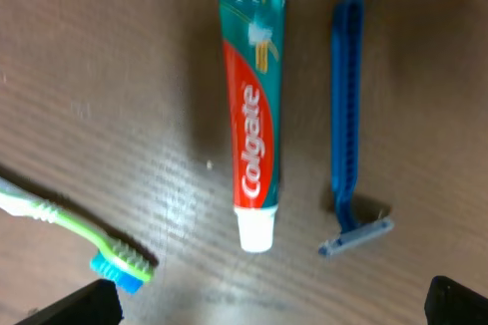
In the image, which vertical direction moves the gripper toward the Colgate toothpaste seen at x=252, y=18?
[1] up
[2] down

[1]

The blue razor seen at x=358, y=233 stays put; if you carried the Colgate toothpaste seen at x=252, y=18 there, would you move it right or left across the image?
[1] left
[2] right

[2]

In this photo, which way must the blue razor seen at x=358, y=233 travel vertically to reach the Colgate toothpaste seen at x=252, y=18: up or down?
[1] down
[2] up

[2]

